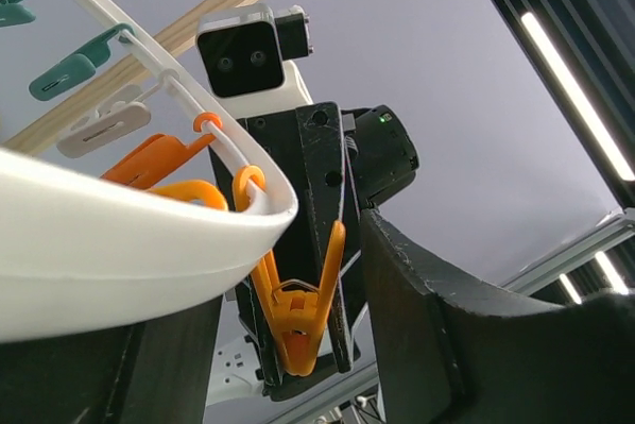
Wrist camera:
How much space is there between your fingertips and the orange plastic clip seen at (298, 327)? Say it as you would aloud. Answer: Thirty-eight millimetres
